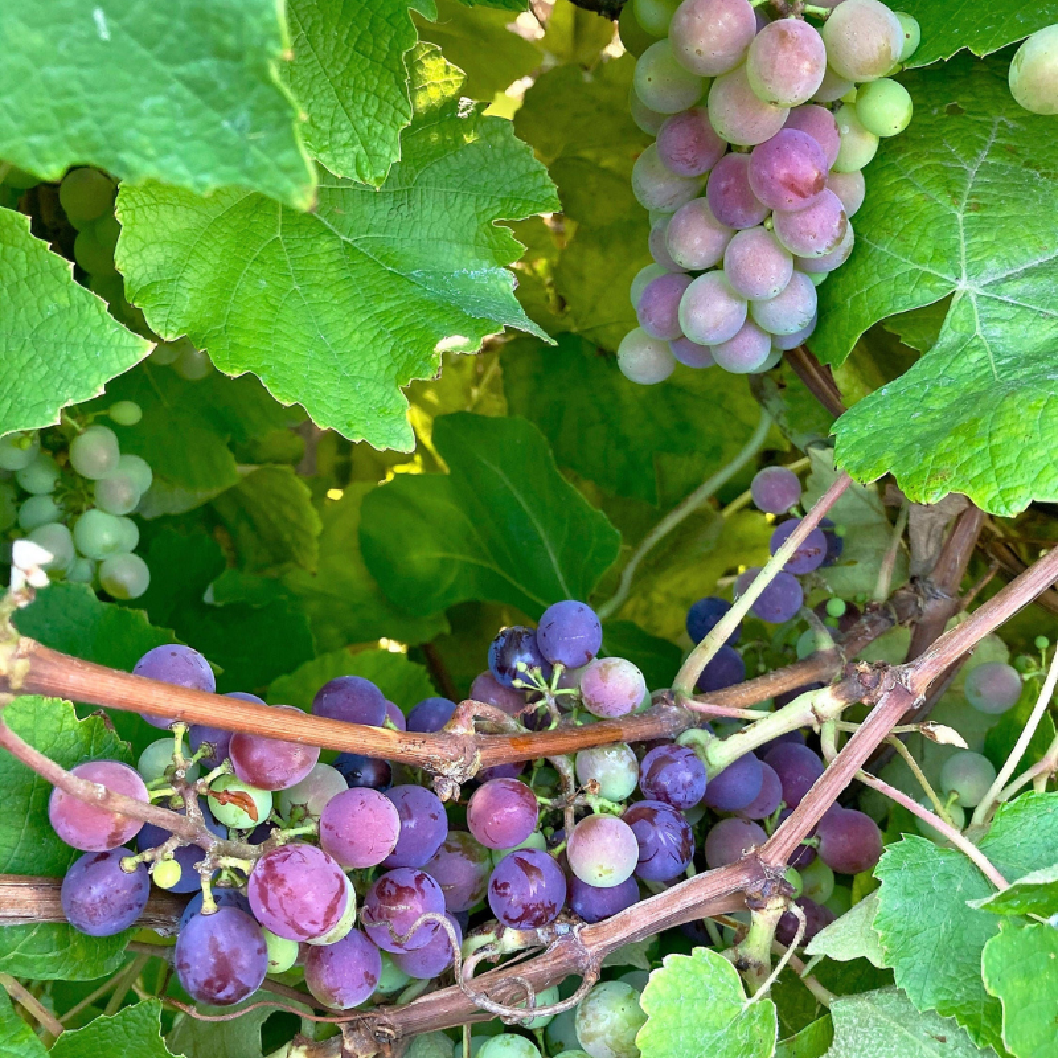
Looking through the camera, the large green leaf at (348,267) is about 0.35 m away.
From the viewpoint of this photo, the purple grape at (221,956) is 0.29 m away.
From the viewpoint of this photo, the spot at pixel (176,48) is 0.24 m away.
